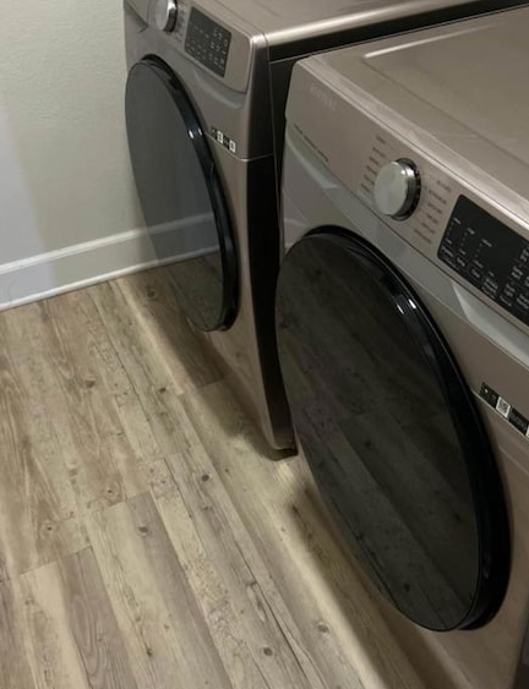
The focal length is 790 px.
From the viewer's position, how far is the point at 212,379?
172cm

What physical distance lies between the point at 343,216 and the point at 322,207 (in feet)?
0.16

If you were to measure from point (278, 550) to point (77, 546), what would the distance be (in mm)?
355

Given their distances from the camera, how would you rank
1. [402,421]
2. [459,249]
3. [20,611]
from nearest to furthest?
[459,249]
[402,421]
[20,611]

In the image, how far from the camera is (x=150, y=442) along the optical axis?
5.27 ft

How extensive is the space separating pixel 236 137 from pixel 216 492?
692 mm

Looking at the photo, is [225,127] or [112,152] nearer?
[225,127]

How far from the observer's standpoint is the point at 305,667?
126cm

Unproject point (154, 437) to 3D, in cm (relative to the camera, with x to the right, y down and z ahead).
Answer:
(-22, 19, 161)

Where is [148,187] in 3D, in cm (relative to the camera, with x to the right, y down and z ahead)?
(-24, -32, 161)

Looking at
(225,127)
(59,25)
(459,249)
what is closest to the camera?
(459,249)

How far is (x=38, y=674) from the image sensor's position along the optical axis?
1272mm

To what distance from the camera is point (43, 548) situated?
1.44m

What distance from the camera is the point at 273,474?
1.53 m

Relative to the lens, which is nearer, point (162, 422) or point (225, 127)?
point (225, 127)

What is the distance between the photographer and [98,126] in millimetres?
1773

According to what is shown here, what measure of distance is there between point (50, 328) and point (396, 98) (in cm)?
126

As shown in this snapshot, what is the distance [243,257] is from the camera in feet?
4.08

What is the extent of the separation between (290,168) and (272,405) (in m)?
0.56

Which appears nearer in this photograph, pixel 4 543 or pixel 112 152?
pixel 4 543

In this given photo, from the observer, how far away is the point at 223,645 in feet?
4.22

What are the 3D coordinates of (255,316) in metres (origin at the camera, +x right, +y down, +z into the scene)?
(-0.01, -0.05, 1.31)

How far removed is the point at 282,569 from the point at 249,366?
0.35 m
